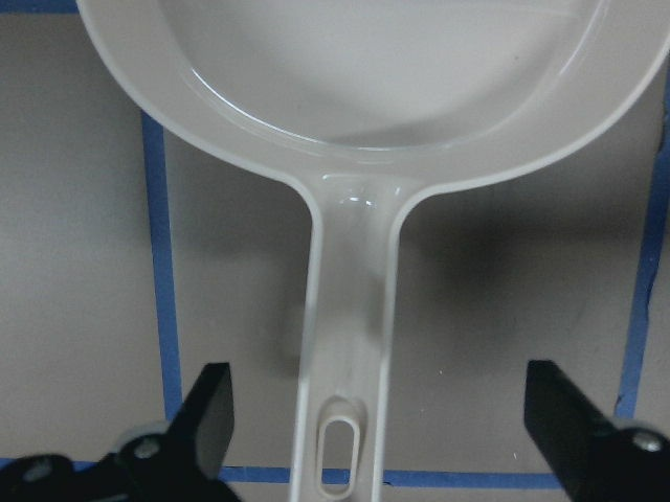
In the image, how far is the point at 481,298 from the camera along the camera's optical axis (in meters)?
0.24

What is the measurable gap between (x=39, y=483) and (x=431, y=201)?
186mm

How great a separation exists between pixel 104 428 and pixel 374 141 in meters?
0.21

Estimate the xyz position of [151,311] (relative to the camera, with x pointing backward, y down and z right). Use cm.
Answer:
(-24.7, 3.1, -9.7)

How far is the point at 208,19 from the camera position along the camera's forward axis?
21.2cm

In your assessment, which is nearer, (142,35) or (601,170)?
(142,35)

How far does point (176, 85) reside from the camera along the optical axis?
19.8 cm

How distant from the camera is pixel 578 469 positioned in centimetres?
11.0

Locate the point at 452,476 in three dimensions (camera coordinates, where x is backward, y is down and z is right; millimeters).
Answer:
(-266, 123, 59)

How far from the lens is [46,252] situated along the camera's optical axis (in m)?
0.24

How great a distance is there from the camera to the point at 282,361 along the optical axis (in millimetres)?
251

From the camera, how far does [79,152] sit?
9.04 inches

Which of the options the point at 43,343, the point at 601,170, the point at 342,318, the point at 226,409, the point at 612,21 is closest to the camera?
the point at 226,409

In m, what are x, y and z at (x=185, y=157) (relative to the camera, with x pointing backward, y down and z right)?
(-0.230, -0.043, -0.074)

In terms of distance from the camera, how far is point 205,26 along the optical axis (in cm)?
21.2

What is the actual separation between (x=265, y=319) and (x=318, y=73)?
0.396 feet

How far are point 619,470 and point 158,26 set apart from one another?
0.705 ft

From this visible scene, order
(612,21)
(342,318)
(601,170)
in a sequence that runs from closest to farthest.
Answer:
(342,318) < (612,21) < (601,170)

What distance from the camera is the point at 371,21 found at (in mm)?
214

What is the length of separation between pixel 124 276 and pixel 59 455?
159 mm

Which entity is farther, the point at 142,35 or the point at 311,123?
the point at 311,123

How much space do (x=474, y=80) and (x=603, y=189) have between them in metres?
0.08
